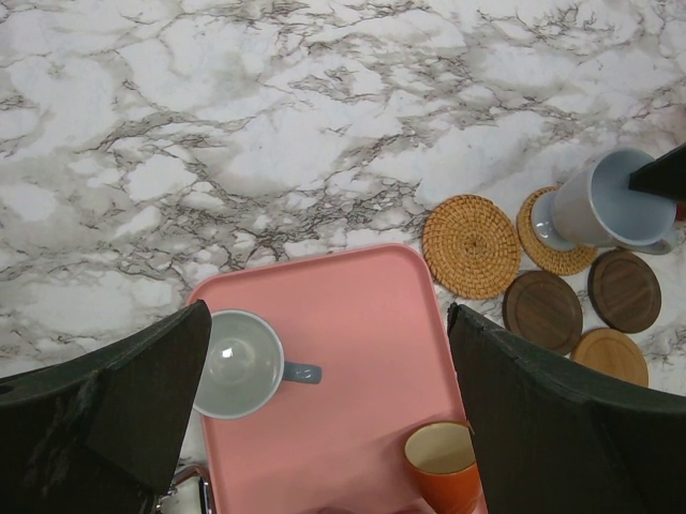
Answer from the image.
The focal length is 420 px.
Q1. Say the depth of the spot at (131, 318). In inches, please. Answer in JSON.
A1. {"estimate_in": 13}

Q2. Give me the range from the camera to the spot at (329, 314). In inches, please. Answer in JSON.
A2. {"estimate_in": 15}

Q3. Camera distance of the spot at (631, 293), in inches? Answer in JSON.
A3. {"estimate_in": 18}

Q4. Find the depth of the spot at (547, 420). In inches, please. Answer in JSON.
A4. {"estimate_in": 3}

